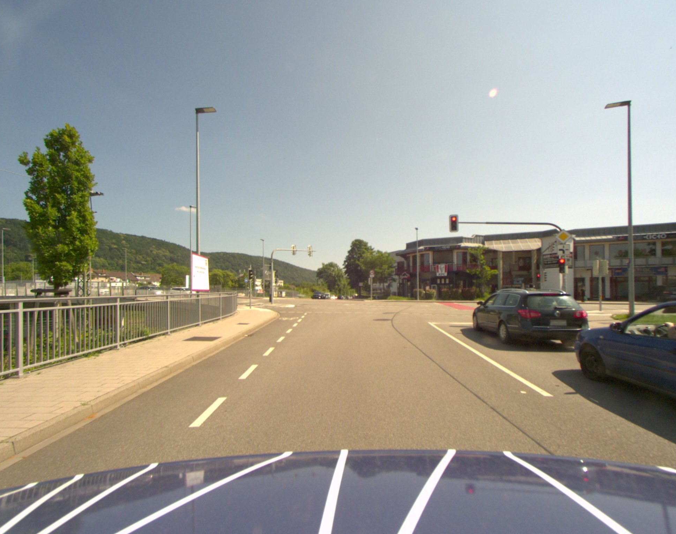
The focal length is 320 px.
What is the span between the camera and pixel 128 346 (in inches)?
324

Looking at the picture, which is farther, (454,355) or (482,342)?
(482,342)

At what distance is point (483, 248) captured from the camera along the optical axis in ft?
128

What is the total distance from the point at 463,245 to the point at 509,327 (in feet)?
125

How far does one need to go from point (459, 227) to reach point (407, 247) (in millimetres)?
31008

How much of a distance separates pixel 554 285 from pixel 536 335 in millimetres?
36418

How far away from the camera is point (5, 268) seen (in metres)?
43.6

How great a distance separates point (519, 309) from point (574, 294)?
124 ft

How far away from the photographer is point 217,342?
963 cm

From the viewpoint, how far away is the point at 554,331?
721cm

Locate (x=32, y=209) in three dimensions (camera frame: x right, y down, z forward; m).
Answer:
(-6.98, -1.28, 7.57)

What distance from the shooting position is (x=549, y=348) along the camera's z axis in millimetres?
8336

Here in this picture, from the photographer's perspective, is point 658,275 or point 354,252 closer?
point 658,275

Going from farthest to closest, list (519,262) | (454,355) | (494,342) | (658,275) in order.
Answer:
(519,262)
(658,275)
(494,342)
(454,355)

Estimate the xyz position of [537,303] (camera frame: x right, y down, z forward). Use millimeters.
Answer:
(4933, 917, 7667)

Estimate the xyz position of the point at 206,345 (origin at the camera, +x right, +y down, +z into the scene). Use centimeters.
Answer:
(-383, 232, 921)

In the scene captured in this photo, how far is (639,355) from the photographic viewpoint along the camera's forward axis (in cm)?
398

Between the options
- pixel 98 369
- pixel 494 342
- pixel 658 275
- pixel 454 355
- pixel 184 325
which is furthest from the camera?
pixel 658 275

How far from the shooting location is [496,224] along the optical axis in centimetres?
1879

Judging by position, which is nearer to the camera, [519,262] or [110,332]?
[110,332]

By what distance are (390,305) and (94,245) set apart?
72.2 ft

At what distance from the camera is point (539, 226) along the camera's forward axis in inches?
703

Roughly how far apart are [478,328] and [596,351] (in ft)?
20.1
